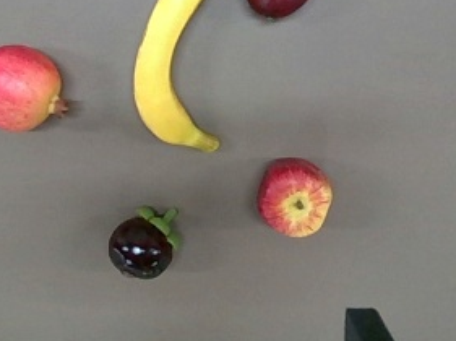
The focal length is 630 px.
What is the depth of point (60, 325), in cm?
65.2
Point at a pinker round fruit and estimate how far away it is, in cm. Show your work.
Pixel: (17, 88)
Opposite edges: (7, 46), (27, 130)
Size in the image = √((27 - 7)² + (130 - 46)²) = 86 px
Physical size ≈ 7.5 cm
Distance from the camera = focal length · physical size / size in the image = 630 · 7.5 / 86 = 54.9 cm
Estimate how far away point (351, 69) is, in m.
0.599
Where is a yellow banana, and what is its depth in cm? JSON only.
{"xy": [171, 47], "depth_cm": 56.8}
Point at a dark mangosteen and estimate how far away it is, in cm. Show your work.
Pixel: (140, 242)
Opposite edges: (144, 207), (144, 278)
Size in the image = 278 - 207 = 71 px
Physical size ≈ 6.6 cm
Distance from the camera = focal length · physical size / size in the image = 630 · 6.6 / 71 = 58.6 cm
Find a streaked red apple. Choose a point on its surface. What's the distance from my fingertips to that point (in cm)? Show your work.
Where the fingertips would meet: at (163, 326), depth ≈ 16.4 cm
Streaked red apple: at (296, 197), depth ≈ 55.7 cm
Ahead = object depth - fingertip depth = 55.7 - 16.4 = 39.3 cm
Right of the fingertips ≈ 9.3 cm
Down from the fingertips ≈ 3.4 cm
Total distance = √(ahead² + right² + down²) = √(39.3² + 9.3² + 3.4²) = 40.5 cm
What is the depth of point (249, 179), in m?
0.620
